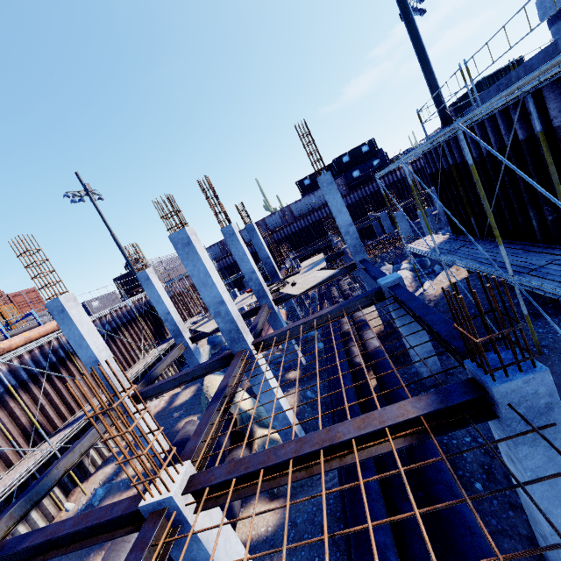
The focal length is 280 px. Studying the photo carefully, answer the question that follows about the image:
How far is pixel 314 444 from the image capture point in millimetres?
3807

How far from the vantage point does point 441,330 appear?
15.9 feet

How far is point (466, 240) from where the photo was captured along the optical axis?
36.0 feet

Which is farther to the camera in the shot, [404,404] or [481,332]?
[481,332]

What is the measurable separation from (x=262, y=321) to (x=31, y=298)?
2558 centimetres

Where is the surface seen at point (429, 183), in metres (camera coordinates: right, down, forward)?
(20.20, -13.09, 37.91)

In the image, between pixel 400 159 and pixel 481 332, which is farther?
pixel 400 159

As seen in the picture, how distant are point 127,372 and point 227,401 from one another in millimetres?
13986

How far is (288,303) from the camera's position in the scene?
1886 centimetres

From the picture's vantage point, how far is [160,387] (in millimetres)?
9836

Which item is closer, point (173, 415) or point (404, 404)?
point (404, 404)

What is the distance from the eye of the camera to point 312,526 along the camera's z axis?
686 cm

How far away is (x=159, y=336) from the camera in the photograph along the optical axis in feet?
72.2

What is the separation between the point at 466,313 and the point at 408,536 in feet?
13.9

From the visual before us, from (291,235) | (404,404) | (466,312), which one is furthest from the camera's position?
(291,235)

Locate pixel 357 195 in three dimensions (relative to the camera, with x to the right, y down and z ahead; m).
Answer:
(9.71, -10.71, 35.50)

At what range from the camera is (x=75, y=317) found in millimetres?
9422

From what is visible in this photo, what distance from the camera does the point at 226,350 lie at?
21.2 m

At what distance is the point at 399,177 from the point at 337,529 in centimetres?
3607

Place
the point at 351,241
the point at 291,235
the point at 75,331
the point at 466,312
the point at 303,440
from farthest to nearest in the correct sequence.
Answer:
1. the point at 291,235
2. the point at 351,241
3. the point at 75,331
4. the point at 303,440
5. the point at 466,312

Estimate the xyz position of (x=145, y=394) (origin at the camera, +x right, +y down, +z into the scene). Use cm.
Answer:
(-481, 407, 997)

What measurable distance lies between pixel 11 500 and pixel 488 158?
799 inches

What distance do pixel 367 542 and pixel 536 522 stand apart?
7.61 feet
